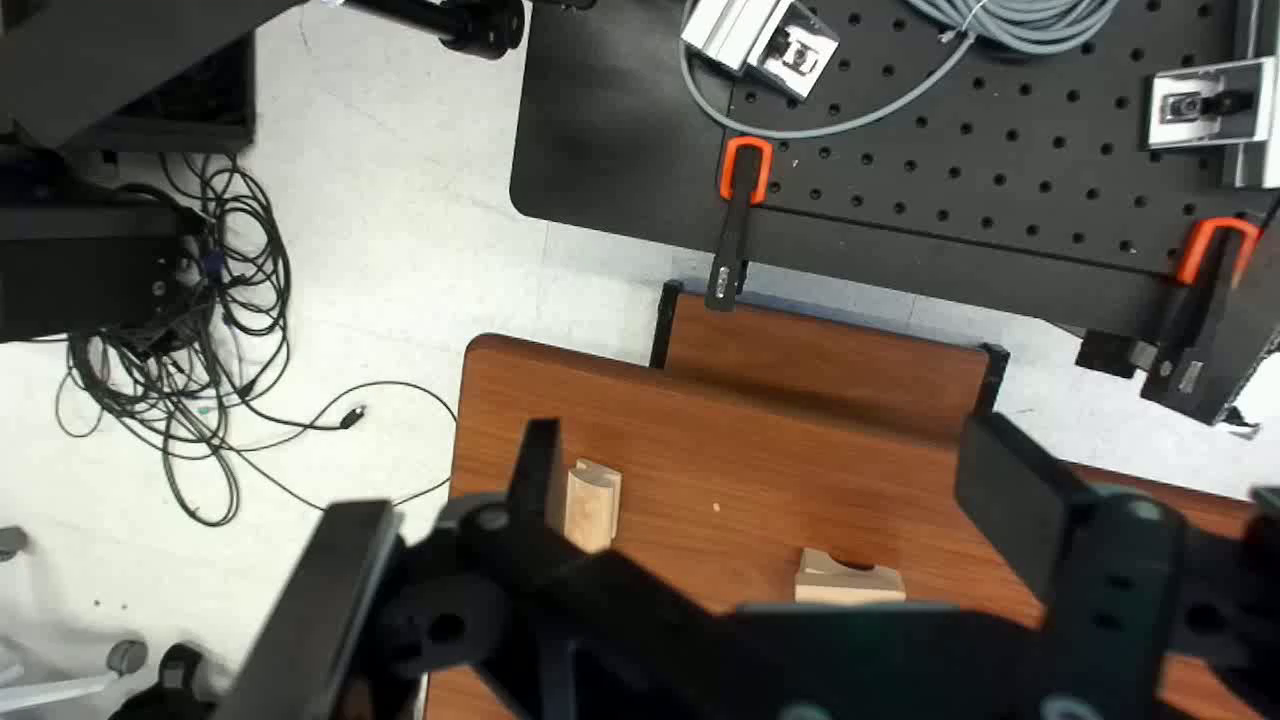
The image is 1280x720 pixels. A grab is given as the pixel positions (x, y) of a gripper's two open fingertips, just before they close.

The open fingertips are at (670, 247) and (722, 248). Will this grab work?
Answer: No

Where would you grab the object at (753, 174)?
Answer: [[708, 225], [763, 235]]

